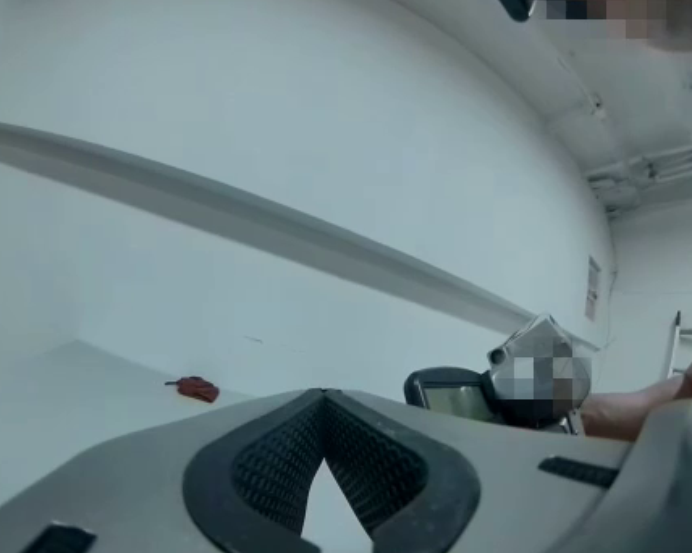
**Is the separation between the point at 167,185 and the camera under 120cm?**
Yep

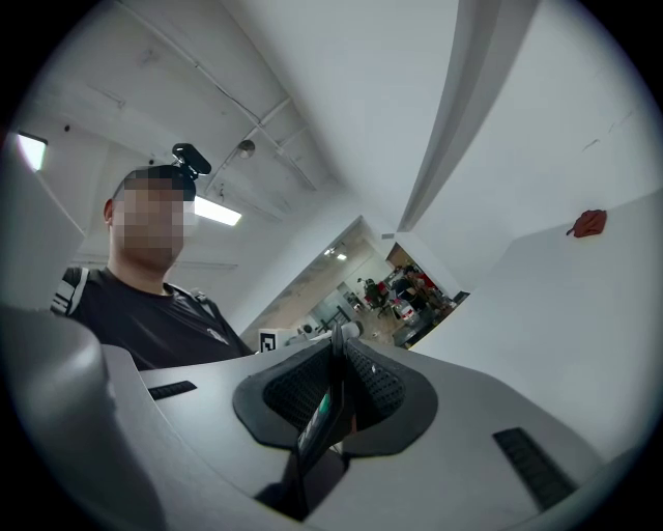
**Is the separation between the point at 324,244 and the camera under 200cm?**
Nope

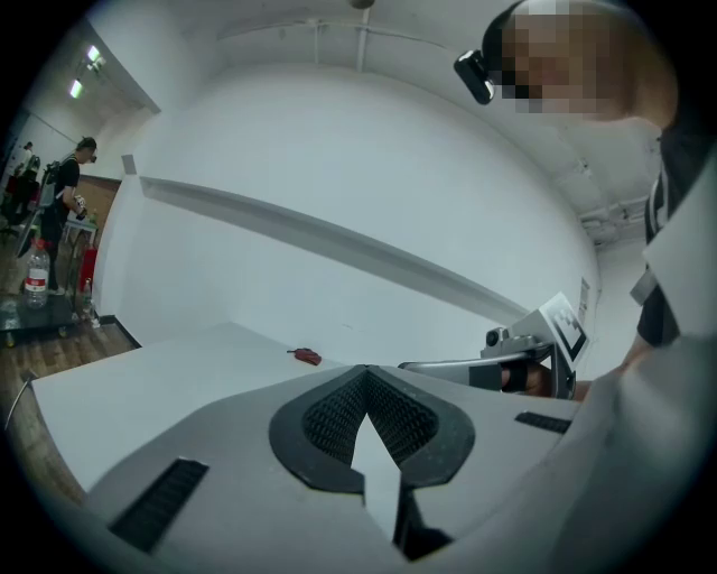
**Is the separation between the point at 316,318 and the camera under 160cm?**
Yep

